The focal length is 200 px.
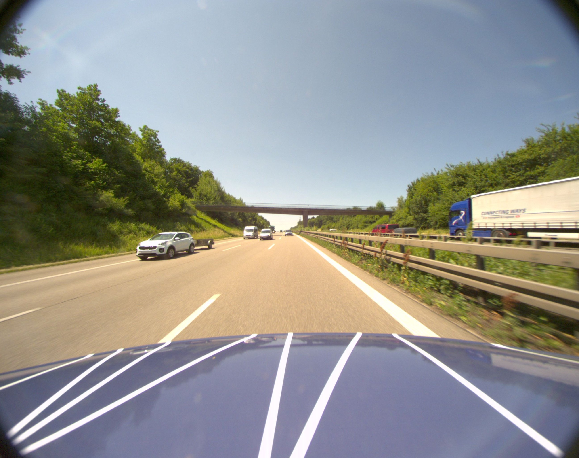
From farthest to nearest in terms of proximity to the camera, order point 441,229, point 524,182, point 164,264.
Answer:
point 441,229, point 524,182, point 164,264

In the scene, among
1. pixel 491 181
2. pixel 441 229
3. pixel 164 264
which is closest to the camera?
pixel 164 264

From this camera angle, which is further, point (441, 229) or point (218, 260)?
point (441, 229)

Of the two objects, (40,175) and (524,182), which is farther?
(524,182)

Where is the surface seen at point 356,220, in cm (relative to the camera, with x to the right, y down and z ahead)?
(2587, -415, 7981)

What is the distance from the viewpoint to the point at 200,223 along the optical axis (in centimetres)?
4508

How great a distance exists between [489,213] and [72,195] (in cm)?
3808

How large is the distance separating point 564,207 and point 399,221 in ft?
123

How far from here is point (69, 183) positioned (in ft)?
66.5

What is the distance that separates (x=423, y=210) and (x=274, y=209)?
1345 inches

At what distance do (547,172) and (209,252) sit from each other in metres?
36.2

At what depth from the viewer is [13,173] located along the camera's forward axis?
15.7 meters

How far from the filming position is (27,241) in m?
14.0

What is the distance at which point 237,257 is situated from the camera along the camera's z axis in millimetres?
12837

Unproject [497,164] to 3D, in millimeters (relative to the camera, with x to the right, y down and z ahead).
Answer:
(30553, -9823, 30004)

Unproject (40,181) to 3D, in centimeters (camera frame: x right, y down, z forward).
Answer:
(-2136, -423, 1733)

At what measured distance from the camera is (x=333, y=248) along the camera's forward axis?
563 inches

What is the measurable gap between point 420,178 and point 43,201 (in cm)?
5573

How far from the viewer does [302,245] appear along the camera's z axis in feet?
63.9

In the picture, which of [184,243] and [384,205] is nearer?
[184,243]

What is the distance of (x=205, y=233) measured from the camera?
1556 inches

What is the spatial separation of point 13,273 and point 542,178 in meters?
41.7

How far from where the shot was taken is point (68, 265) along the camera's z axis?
11688 millimetres
